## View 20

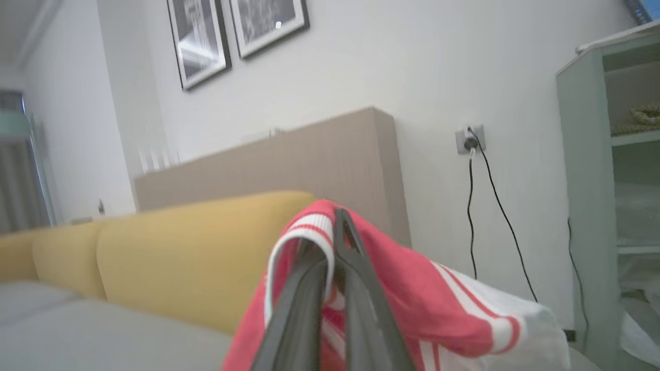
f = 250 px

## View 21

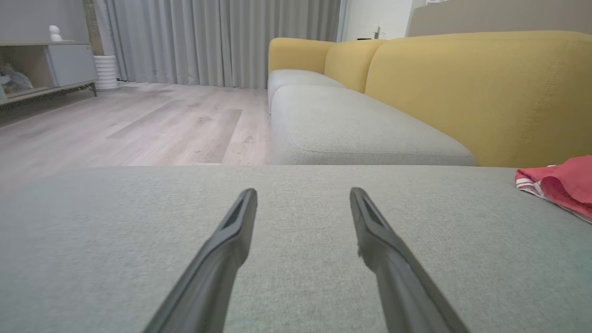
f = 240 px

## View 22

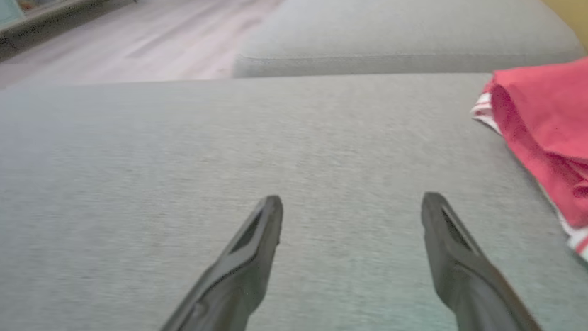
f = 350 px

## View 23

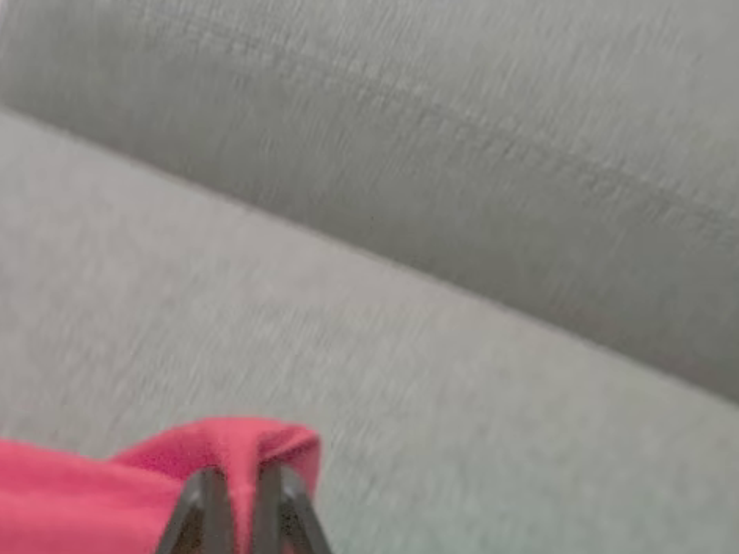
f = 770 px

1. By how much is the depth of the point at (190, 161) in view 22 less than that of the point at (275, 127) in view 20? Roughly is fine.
96cm
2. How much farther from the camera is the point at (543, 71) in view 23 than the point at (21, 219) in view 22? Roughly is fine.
8cm
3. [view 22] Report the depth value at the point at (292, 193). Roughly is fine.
20cm
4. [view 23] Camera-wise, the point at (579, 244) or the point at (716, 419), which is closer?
the point at (716, 419)
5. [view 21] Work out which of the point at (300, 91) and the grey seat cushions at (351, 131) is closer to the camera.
the grey seat cushions at (351, 131)
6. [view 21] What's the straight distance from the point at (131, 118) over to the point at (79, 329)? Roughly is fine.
200cm
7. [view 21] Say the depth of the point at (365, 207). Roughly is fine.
9cm
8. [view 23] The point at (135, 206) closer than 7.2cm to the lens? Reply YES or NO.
NO
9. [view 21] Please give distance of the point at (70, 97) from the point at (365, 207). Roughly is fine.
312cm
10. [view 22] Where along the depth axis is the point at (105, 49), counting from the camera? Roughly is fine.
191cm
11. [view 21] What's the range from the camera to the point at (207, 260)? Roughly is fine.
7cm
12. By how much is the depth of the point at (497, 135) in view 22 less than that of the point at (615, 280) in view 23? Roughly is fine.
8cm
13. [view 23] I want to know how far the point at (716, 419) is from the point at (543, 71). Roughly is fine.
16cm
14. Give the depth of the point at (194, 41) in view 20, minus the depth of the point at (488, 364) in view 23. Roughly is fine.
120cm
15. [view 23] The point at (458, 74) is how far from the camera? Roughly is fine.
30cm
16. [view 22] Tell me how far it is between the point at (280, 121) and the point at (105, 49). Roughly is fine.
197cm
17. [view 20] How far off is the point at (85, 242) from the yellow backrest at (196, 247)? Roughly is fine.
88cm
